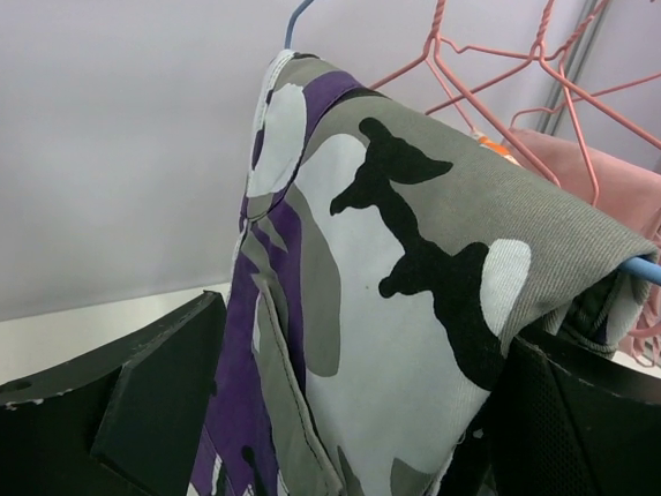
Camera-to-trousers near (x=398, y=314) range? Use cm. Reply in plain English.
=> The estimated depth of the trousers near (x=398, y=314) from the camera is 13.1cm.
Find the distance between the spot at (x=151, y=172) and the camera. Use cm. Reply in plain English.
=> From the viewpoint of this photo, the spot at (x=151, y=172) is 59.7cm away.
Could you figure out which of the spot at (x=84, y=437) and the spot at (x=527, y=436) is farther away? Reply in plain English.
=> Of the spot at (x=84, y=437) and the spot at (x=527, y=436), the one farther from the camera is the spot at (x=527, y=436).
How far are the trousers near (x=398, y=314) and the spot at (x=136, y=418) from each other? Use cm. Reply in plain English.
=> The real-world distance between the trousers near (x=398, y=314) and the spot at (x=136, y=418) is approximately 7.3cm.
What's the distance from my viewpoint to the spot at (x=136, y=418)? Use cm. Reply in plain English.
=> The range from the camera to the spot at (x=136, y=418) is 8.9cm.
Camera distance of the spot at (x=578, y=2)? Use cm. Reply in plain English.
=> From the lens, the spot at (x=578, y=2) is about 78.2cm away.
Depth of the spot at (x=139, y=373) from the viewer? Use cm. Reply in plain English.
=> The camera sees the spot at (x=139, y=373) at a depth of 9.0cm.
